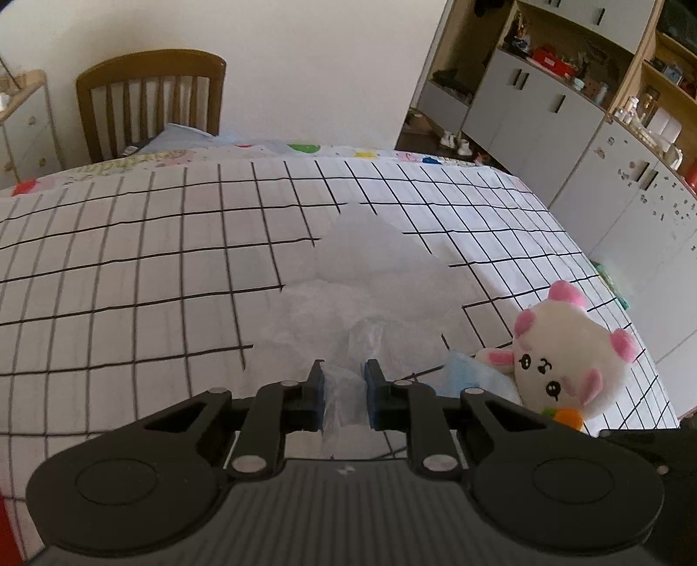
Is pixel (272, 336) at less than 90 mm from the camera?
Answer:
No
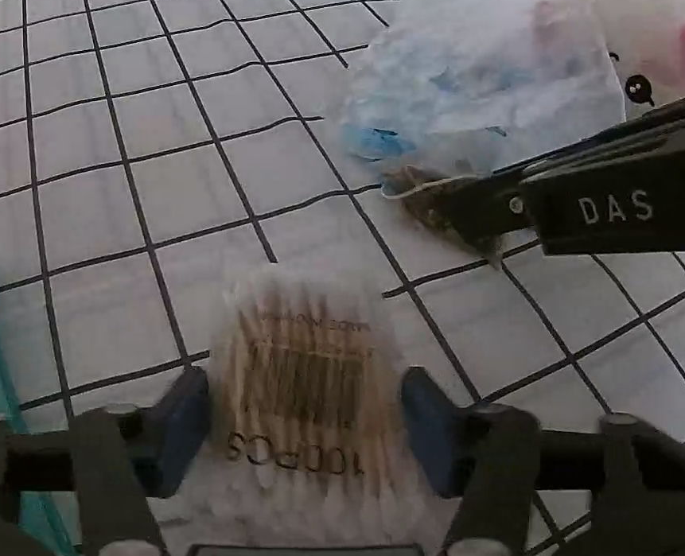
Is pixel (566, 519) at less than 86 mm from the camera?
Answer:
No
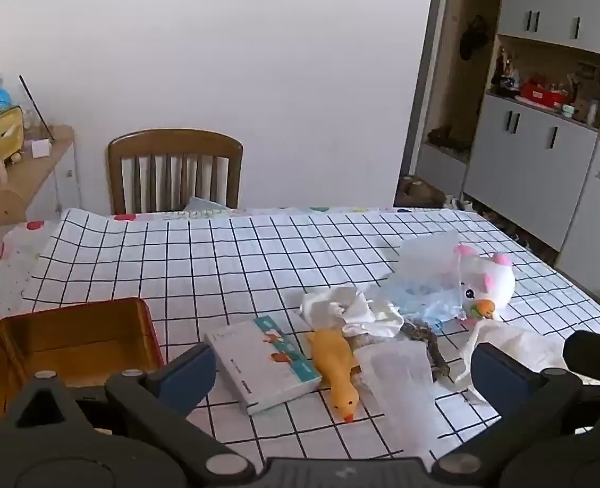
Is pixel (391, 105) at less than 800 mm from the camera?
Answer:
No
